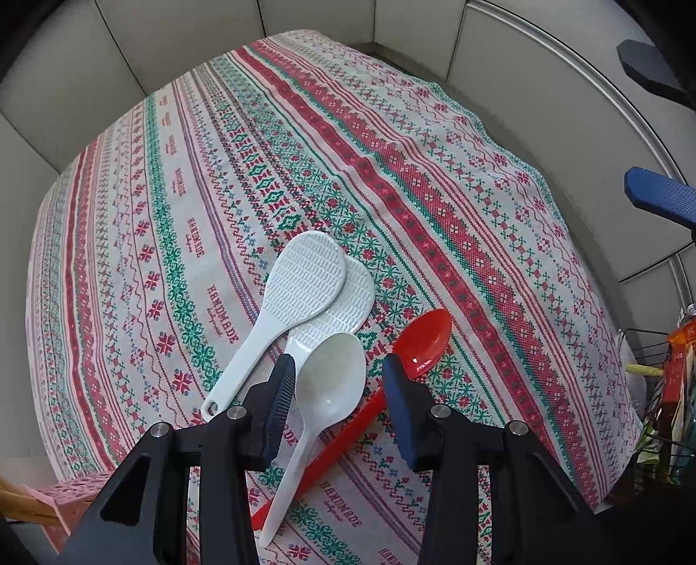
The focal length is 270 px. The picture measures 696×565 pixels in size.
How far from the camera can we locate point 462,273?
163 mm

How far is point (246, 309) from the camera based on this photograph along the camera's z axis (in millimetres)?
160

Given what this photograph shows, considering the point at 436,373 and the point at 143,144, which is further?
the point at 143,144

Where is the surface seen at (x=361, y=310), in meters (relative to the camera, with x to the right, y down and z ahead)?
(0.012, 0.010, 0.156)

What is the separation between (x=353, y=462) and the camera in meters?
0.14

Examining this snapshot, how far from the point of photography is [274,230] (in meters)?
0.17

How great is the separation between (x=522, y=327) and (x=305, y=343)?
0.484ft

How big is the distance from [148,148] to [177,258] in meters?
0.18

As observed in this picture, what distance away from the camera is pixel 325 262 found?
0.16 metres

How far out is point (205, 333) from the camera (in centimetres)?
15.7

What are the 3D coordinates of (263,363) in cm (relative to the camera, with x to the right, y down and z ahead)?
(-4.6, 4.2, 15.2)

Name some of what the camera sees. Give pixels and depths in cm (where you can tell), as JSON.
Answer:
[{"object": "striped tablecloth", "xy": [173, 182], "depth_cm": 19.9}, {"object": "white spoon", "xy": [330, 383], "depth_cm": 13.9}, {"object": "pink perforated basket", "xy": [70, 496]}, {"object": "red spoon", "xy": [419, 343], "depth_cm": 14.6}]

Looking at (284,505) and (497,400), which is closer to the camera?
(284,505)

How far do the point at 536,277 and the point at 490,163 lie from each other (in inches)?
4.23

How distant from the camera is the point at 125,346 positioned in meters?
0.15

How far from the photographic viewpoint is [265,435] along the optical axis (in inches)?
2.81

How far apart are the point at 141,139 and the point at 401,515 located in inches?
18.08

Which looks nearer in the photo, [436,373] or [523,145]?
[436,373]
